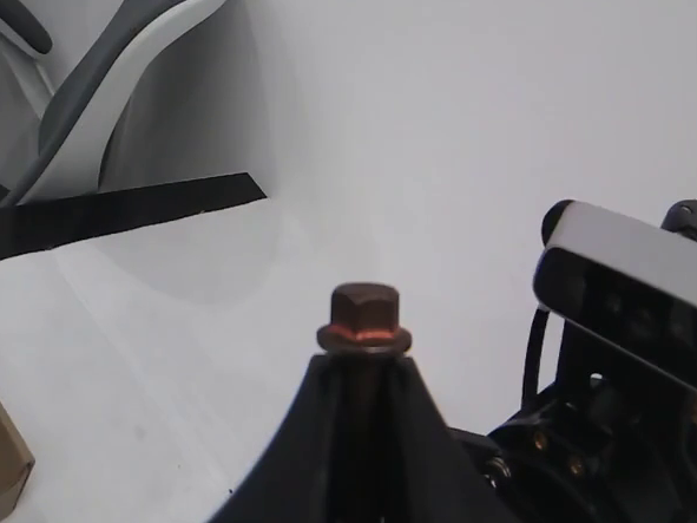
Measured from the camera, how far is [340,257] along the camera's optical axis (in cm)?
67.0

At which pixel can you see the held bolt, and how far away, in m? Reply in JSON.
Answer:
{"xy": [365, 319], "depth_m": 0.107}

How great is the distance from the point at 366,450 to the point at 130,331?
16.79 inches

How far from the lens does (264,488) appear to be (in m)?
0.08

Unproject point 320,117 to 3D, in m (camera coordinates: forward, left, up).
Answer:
(0.645, 0.032, 0.162)

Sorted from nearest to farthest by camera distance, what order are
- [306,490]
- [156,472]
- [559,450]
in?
[306,490] → [559,450] → [156,472]

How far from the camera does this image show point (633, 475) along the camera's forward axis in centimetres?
18.7

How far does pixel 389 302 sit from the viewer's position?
108mm

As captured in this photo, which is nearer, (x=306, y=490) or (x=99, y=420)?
(x=306, y=490)

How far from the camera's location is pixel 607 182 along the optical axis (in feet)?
1.67

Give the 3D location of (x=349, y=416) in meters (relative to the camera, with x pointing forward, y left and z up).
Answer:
(0.105, 0.000, -0.027)

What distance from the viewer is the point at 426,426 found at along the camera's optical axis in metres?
0.09

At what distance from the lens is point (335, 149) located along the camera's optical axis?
0.64m

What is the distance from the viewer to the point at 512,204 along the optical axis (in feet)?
1.83

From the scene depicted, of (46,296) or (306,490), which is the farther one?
(46,296)

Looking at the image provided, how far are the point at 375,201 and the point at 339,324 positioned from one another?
527 millimetres

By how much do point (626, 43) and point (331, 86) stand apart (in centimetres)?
29.5

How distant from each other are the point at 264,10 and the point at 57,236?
33.3 cm
